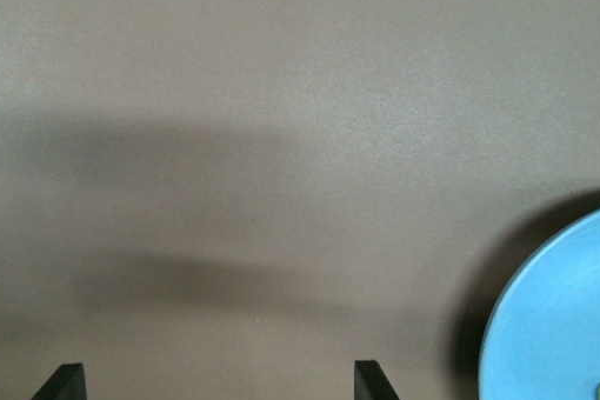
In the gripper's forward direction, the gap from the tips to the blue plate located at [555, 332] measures 3.5 in.
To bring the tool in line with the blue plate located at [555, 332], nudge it right.
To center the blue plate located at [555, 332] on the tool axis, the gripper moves 7.3 in right and 1.0 in down.
